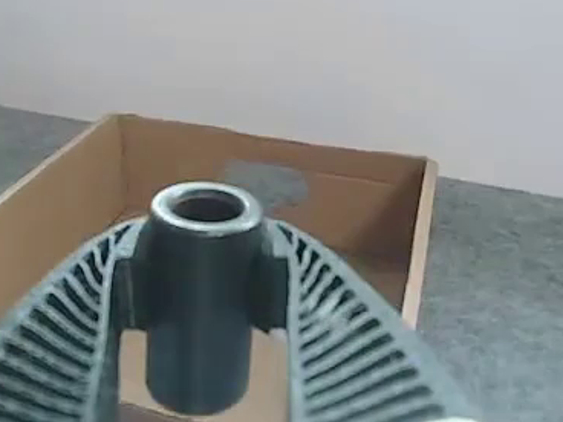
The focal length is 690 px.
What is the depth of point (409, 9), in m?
0.442
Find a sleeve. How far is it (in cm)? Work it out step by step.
Position in the image: (199, 324)
Edge pixels: (204, 415), (210, 183)
Size in pixels = sqrt((210 - 204)**2 + (415 - 183)**2) = 232 px
True size ~ 4.1 cm
Distance from the camera = focal length * true size / size in pixels = 690 * 4.1 / 232 = 12.2 cm
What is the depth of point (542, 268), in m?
0.395
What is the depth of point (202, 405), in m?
0.121
